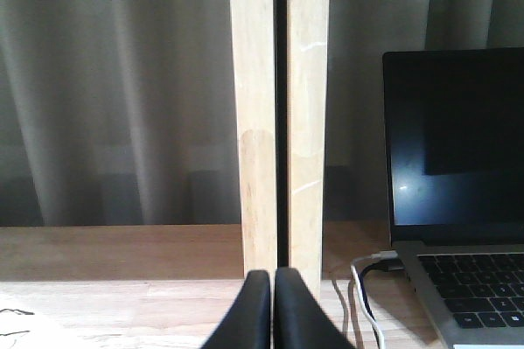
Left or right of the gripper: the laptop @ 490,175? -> Right, judging by the image.
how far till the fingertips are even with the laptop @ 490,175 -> About 33.2 centimeters along the axis.
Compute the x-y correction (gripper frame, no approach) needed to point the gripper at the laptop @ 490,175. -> You'd move 23.9 centimeters to the right and 8.3 centimeters down.
